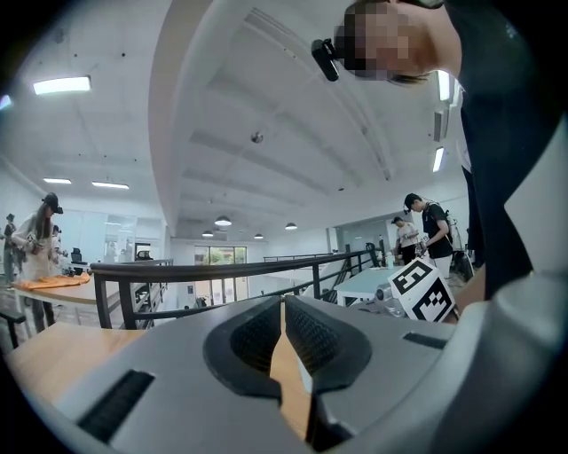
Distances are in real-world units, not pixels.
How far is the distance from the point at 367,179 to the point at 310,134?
350.1cm

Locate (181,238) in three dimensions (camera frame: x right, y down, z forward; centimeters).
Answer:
(-530.0, 53.6, 593.6)

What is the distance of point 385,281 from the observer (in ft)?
3.428

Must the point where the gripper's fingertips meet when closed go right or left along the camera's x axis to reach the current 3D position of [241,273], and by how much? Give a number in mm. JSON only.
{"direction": "left", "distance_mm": 282}

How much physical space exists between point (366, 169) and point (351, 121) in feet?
7.720

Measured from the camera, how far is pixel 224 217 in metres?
4.166

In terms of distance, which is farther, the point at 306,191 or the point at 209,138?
the point at 306,191

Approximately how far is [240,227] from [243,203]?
1652 millimetres

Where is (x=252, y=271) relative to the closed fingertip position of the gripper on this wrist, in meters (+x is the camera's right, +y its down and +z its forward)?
(-0.224, 0.244, 0.772)

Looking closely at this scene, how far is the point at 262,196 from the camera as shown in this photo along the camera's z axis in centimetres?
562.3

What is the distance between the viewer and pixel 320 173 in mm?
4494

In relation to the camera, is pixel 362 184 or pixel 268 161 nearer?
pixel 268 161

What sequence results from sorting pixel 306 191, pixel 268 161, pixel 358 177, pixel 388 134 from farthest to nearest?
1. pixel 306 191
2. pixel 358 177
3. pixel 268 161
4. pixel 388 134

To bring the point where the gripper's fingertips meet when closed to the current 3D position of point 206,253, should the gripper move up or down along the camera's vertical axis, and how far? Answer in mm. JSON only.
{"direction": "down", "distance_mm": 1263}

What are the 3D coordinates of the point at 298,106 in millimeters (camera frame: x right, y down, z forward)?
(285, -2391, 2078)

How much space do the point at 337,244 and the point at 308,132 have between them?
15.953 ft

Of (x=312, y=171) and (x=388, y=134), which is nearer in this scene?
(x=388, y=134)

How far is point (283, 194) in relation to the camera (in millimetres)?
5887

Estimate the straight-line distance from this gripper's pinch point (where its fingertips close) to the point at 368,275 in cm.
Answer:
177.1

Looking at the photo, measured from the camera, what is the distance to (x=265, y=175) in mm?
4414

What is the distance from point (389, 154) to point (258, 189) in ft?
15.585

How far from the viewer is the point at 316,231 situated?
6.532 meters

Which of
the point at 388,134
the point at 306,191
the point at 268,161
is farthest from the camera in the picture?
the point at 306,191

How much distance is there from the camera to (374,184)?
15.750 ft

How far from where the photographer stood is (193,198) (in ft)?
16.135

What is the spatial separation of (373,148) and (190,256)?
8701mm

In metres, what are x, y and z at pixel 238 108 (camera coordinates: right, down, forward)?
(-0.891, -2.347, 2.015)
